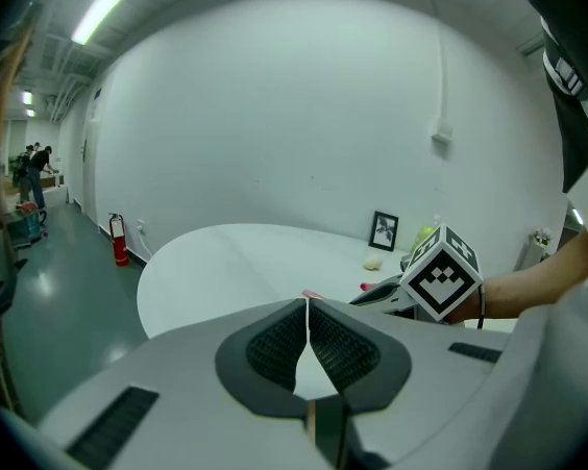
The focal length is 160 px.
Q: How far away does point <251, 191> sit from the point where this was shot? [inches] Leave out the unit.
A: 28.6
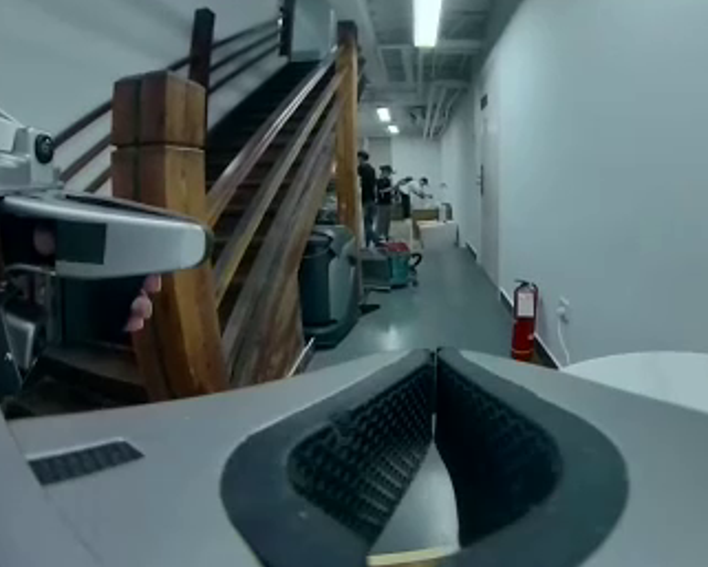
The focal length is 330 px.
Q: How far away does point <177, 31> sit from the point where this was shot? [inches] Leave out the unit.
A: 93.1
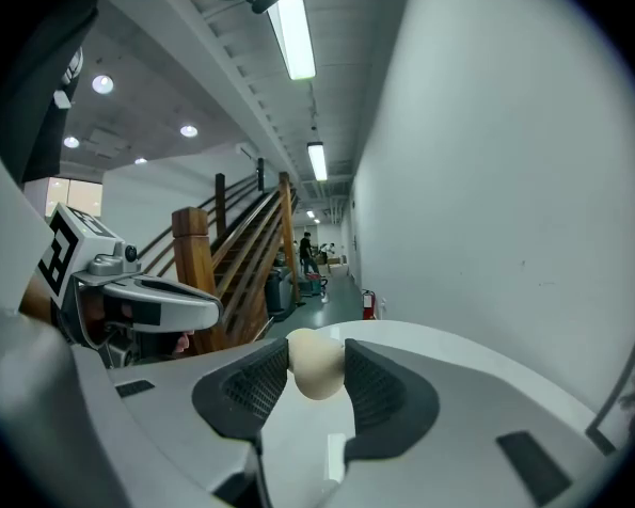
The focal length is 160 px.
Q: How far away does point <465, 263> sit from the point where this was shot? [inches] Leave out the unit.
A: 17.6
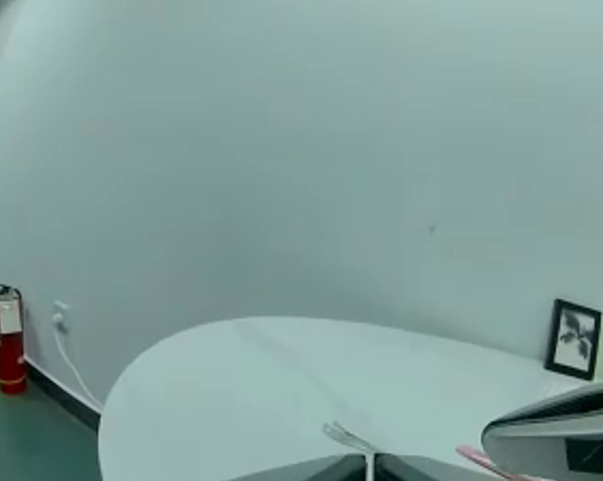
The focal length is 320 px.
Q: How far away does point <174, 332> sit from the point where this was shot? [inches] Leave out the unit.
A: 36.2
